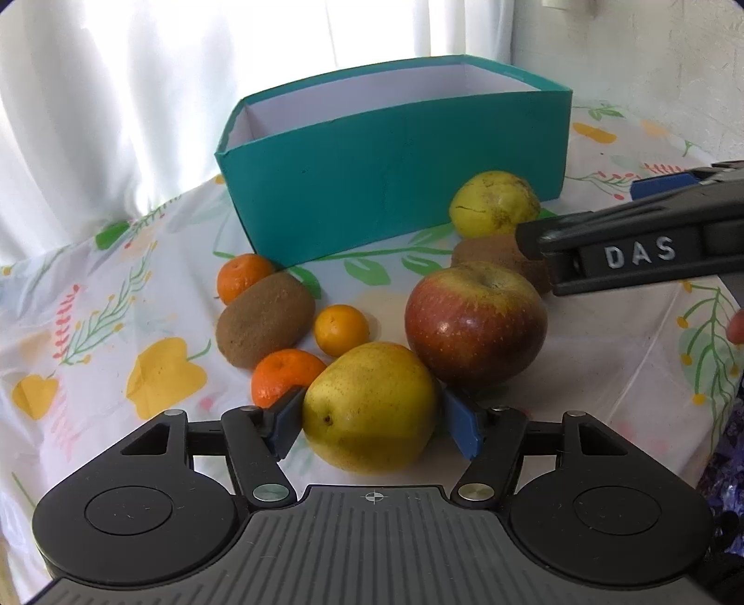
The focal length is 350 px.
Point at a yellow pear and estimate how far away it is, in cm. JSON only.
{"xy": [370, 408], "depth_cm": 11.6}
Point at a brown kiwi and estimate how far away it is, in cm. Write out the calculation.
Position in the image: (269, 318)
Opposite edges: (222, 353), (307, 289)
Size in the image = sqrt((307 - 222)^2 + (353 - 289)^2) = 106 px
Real size: about 6.5 cm
Depth = focal length * real size / size in the image = 350 * 6.5 / 106 = 21.5 cm
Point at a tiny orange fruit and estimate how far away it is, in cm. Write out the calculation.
Position in the image: (339, 328)
Opposite edges: (315, 341), (364, 315)
Size in the image = sqrt((364 - 315)^2 + (341 - 315)^2) = 55 px
Real size: about 3.1 cm
Depth = focal length * real size / size in the image = 350 * 3.1 / 55 = 19.7 cm
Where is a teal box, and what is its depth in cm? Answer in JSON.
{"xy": [347, 158], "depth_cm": 21.7}
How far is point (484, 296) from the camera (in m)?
0.125
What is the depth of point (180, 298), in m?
0.267
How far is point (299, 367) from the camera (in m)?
0.168
